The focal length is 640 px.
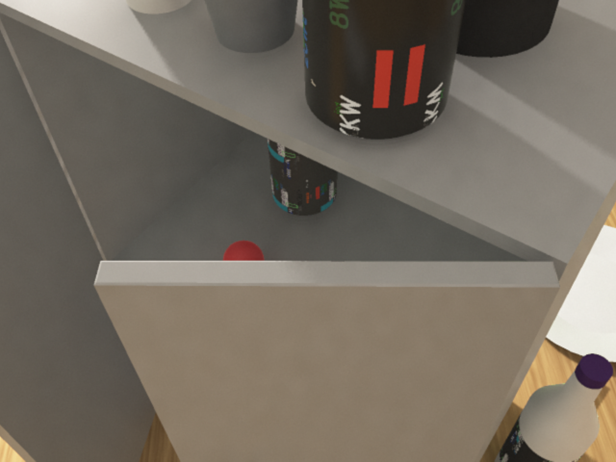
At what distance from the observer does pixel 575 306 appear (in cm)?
102.1

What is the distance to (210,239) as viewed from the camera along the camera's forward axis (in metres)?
0.709

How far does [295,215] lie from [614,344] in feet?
1.836

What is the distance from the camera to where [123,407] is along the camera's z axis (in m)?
0.797

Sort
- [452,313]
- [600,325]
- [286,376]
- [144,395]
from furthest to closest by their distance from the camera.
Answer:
1. [600,325]
2. [144,395]
3. [286,376]
4. [452,313]

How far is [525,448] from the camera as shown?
2.437 ft

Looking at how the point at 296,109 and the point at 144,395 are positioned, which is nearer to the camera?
the point at 296,109

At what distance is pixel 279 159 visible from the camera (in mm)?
664

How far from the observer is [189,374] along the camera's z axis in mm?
353

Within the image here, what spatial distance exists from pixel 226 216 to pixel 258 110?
1.243ft

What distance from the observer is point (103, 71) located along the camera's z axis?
0.564m

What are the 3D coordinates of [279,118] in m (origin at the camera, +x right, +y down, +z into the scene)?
(-0.016, -0.062, 0.355)

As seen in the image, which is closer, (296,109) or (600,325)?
(296,109)

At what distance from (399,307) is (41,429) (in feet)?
1.483

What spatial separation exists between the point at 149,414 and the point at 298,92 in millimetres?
664

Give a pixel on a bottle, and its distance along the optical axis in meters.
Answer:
(559,417), 0.681 meters

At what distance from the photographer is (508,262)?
11.38 inches

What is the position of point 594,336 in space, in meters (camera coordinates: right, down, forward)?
(0.430, 0.159, 0.984)
